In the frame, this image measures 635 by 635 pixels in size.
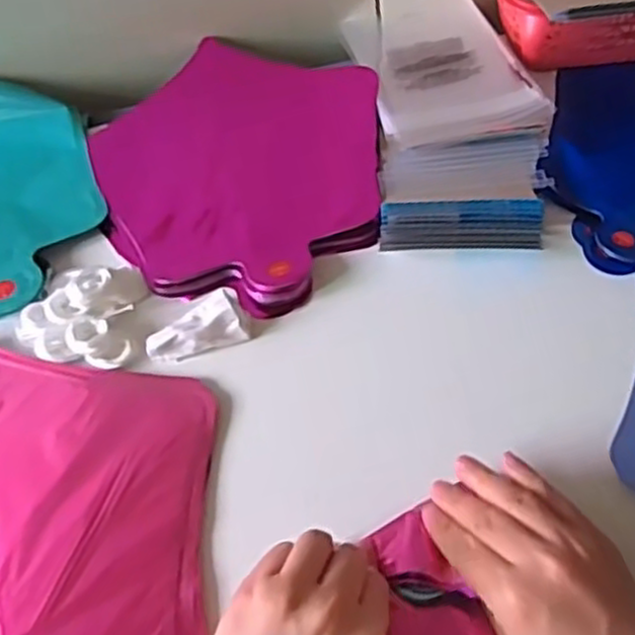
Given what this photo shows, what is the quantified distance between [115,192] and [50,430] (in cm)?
18.4

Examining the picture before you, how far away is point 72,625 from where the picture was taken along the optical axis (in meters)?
0.416

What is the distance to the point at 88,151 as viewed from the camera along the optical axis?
1.962ft

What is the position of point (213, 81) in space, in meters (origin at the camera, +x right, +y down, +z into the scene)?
(-0.083, -0.200, 0.620)

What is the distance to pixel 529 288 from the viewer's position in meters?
0.507

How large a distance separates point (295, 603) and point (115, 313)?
242 millimetres

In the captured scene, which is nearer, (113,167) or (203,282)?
(203,282)

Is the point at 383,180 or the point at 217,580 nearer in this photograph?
the point at 217,580

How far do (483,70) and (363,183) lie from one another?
15.8 cm

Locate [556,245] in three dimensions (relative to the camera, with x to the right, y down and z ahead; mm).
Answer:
(177, -54, 518)

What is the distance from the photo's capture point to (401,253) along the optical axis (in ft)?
1.723

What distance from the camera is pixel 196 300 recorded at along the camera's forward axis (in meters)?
0.521

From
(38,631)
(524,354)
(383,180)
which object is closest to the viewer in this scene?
(38,631)

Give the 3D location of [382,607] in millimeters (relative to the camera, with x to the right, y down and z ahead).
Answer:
(34, 133, 369)

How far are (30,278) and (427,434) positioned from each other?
28.2 centimetres

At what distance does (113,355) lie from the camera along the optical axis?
1.633 ft

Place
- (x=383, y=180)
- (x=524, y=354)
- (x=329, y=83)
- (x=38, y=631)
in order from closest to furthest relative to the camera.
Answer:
(x=38, y=631)
(x=524, y=354)
(x=383, y=180)
(x=329, y=83)

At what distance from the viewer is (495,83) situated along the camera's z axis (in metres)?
0.577

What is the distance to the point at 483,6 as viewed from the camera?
65.7cm

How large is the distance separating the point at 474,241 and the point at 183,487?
239mm

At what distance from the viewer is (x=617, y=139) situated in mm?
565

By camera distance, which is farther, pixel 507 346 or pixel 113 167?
pixel 113 167

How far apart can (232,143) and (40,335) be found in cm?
19.2
